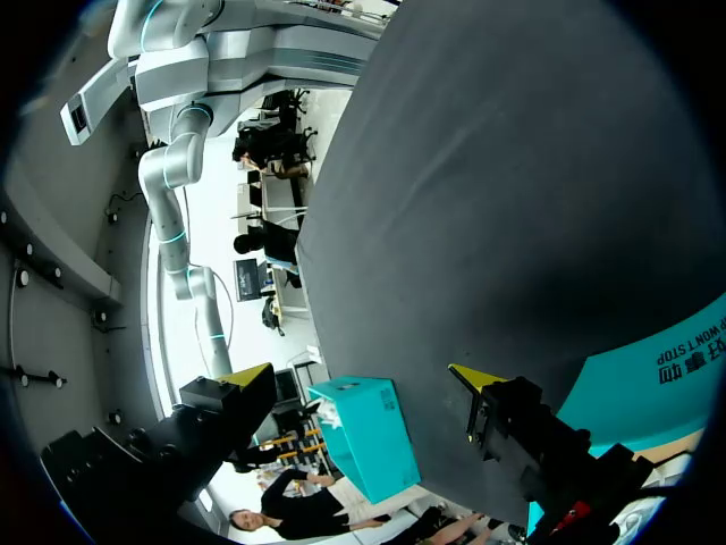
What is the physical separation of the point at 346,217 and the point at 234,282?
299.5 cm

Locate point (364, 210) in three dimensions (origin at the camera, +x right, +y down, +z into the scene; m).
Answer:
(0.008, -0.147, 0.510)

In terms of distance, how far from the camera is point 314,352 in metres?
2.86

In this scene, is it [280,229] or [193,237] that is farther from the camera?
[193,237]

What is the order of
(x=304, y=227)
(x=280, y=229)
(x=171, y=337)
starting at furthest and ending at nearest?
(x=171, y=337) → (x=280, y=229) → (x=304, y=227)

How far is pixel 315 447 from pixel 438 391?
262.3 centimetres

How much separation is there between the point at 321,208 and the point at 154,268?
3.40 m

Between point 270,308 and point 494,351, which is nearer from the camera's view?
point 494,351

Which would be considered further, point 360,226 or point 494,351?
point 360,226

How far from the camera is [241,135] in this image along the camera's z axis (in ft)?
8.27

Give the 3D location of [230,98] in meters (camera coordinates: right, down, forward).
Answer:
(-0.410, -0.566, 0.510)

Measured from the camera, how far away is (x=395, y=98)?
34.3 cm

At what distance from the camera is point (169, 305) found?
2.59 metres

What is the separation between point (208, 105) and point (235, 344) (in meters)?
2.95

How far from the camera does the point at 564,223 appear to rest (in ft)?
0.54

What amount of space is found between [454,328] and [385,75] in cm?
48.5

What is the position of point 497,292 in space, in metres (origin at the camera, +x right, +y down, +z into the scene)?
(0.161, 0.017, 0.251)

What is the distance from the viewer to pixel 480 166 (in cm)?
24.0

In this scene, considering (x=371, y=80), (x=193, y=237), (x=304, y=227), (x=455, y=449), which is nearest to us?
(x=455, y=449)

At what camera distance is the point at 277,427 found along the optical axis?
23.04 inches

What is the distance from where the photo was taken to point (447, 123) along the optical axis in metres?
0.27

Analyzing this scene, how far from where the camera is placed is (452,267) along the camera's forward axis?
1.030 ft

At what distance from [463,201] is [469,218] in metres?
0.02
